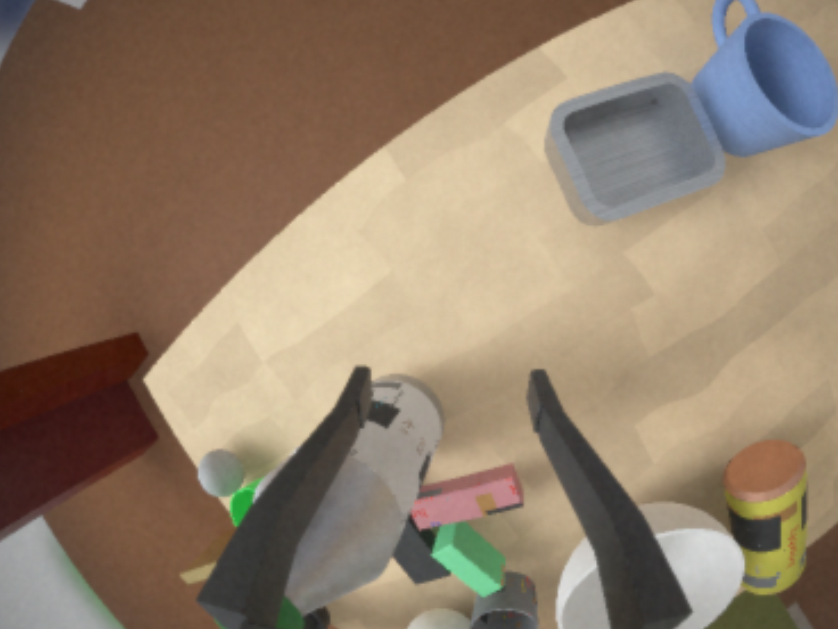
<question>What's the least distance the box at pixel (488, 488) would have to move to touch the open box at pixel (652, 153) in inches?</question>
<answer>about 6.6 in</answer>
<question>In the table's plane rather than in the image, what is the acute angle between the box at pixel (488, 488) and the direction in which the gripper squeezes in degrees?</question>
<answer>about 22 degrees</answer>
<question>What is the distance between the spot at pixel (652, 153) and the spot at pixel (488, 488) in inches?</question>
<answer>about 9.6 in</answer>
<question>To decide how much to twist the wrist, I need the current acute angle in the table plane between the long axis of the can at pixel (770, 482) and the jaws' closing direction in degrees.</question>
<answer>about 62 degrees</answer>
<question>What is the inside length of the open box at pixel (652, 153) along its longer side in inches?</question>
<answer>about 3.2 in</answer>
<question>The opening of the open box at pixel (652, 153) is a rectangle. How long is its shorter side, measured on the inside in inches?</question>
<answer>about 2.2 in</answer>
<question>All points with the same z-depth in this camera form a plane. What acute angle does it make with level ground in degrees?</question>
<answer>about 15 degrees</answer>
